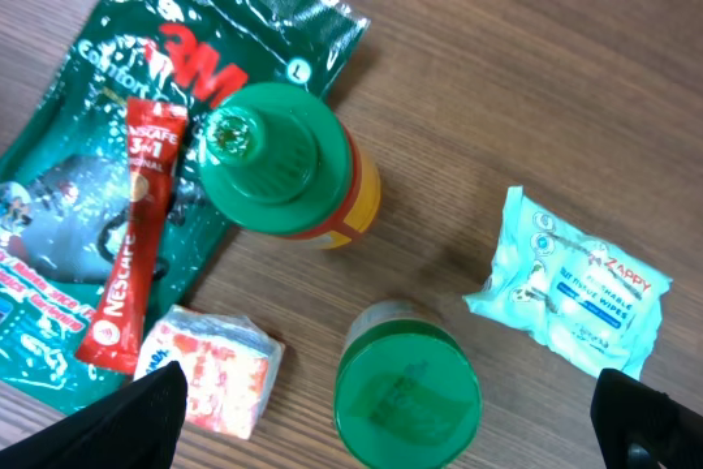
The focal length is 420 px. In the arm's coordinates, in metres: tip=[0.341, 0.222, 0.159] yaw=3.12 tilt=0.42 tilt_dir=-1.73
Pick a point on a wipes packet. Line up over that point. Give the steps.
Wipes packet: pixel (570, 292)
Going straight down, the gripper lands at: (373, 286)
Gap right in the picture: about 0.112 m
Gap up in the picture: about 0.000 m
Picture right, in the arm's axes = (cos(yaw), sin(yaw)) = (cos(3.12), sin(3.12)) = (-1.000, 0.022)
Picture up, in the arm's axes = (-sin(yaw), cos(yaw)) = (-0.022, -1.000)
Move = gap right * picture right + gap up * picture up = 0.112 * (-1.000, 0.022) + 0.000 * (-0.022, -1.000) = (-0.112, 0.002) m
Target = tip + move = (0.341, 0.222) + (-0.112, 0.002) = (0.229, 0.224) m
Distance to move = sqrt((-0.112)^2 + 0.002^2) = 0.112 m
Lined up before moving (within 0.02 m)? 0.112 >= 0.02, so no
